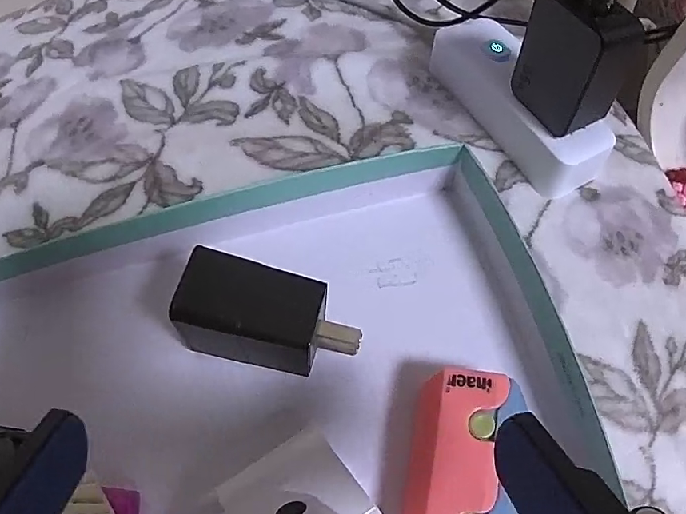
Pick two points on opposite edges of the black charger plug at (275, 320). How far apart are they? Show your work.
Actual size ≈ 7.0 cm
Endpoints: (175, 292), (359, 344)
Size in the image = √((359 - 175)² + (344 - 292)²) = 191 px
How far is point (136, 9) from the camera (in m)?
0.331
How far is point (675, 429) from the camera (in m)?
0.158
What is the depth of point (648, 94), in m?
0.227
